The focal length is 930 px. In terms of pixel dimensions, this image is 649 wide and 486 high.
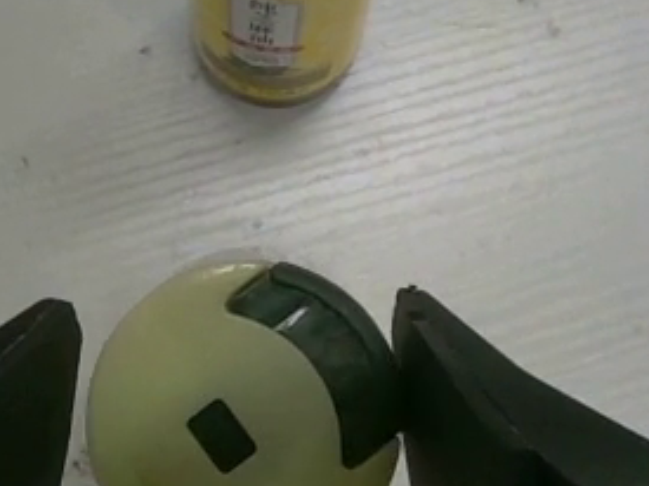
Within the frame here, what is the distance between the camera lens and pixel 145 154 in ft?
0.799

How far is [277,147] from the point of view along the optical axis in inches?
9.71

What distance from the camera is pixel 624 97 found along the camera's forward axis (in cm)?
25.5

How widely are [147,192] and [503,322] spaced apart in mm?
99

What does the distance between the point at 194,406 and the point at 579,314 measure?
14.8 cm

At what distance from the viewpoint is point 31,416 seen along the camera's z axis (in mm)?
120

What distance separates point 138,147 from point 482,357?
15.2cm

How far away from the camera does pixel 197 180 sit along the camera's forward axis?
0.801ft

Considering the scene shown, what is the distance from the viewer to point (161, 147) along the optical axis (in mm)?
244

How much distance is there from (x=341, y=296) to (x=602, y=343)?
0.433ft

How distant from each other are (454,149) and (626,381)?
7.5cm

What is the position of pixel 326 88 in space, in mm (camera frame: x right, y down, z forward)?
(0, -40, 240)

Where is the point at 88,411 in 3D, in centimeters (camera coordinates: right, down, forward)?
(-3.3, 2.4, 13.0)

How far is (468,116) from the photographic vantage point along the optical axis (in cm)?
25.1

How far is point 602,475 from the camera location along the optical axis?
0.260 ft

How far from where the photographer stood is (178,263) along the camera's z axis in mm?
242

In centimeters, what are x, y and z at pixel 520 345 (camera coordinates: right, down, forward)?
(5.1, 2.6, 24.7)
